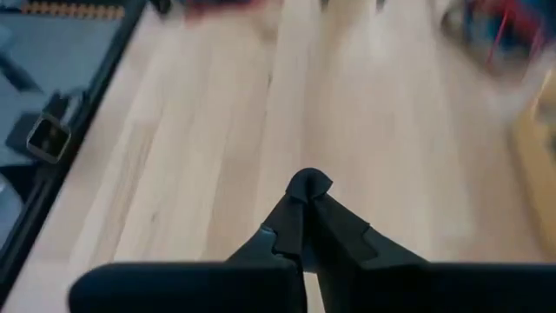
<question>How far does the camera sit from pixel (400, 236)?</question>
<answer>292mm, roughly.</answer>
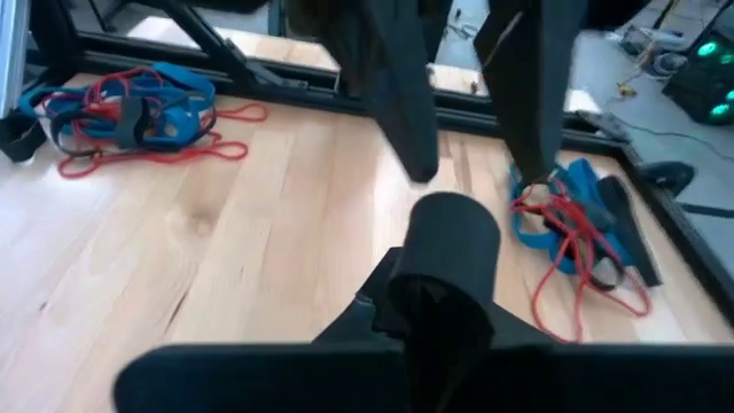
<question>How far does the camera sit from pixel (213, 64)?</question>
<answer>465mm, roughly.</answer>
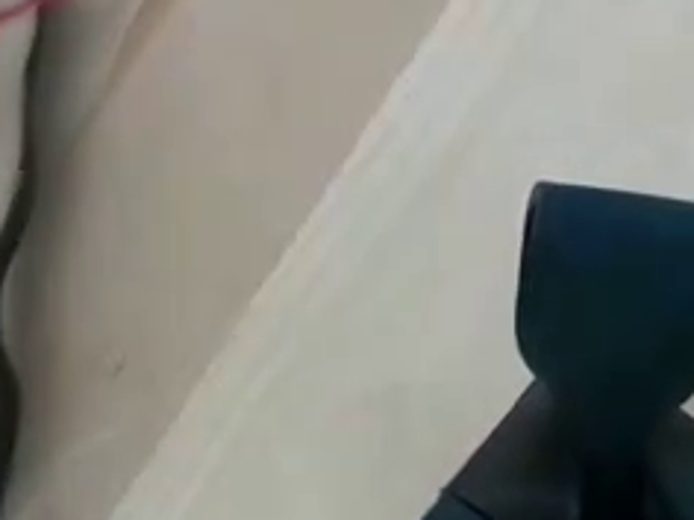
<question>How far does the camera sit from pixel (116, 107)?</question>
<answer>182mm, roughly.</answer>
